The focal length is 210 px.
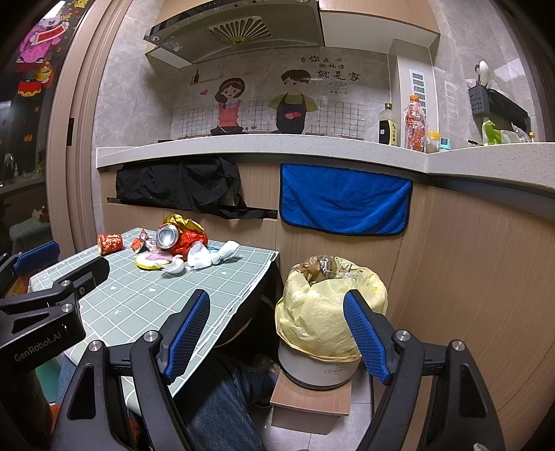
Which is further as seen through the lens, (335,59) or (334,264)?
(335,59)

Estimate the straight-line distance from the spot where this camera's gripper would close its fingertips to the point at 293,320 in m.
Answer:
0.324

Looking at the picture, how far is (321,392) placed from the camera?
0.447 meters

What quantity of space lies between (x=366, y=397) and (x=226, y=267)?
23.51 inches

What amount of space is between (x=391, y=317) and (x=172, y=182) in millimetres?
862

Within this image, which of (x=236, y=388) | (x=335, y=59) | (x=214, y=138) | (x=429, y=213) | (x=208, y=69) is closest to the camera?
(x=236, y=388)

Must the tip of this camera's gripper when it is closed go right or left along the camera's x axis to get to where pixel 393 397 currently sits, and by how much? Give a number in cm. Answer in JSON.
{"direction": "right", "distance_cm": 3.6}

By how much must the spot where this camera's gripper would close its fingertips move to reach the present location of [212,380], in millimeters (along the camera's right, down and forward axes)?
(-112, 216, 169)

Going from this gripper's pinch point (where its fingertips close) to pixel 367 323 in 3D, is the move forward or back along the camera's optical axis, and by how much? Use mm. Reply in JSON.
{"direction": "back", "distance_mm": 43}

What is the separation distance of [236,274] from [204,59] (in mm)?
1420

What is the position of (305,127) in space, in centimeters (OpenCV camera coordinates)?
(15.7, -57.4, 102.9)

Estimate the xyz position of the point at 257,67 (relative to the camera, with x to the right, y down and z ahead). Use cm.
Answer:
(-11.3, -99.9, 97.7)

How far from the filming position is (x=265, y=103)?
1.040 metres

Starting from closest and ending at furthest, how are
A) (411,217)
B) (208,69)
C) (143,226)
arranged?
(411,217)
(143,226)
(208,69)

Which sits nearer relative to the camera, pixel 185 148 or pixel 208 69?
pixel 185 148

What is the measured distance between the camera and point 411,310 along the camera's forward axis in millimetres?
474

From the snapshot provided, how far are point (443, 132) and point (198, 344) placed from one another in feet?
3.638

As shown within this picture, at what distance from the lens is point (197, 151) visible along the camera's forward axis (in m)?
0.591

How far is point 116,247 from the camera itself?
0.532 m

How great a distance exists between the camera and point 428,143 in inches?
23.56

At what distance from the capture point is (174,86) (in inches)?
43.86

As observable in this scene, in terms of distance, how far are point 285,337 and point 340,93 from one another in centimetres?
114.0

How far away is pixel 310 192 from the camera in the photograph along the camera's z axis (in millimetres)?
552

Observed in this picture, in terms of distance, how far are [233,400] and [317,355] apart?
0.206 meters

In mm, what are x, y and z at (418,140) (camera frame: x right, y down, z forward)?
(531, -356, 611)

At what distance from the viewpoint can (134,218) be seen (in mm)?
780

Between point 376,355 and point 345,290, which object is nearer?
point 376,355
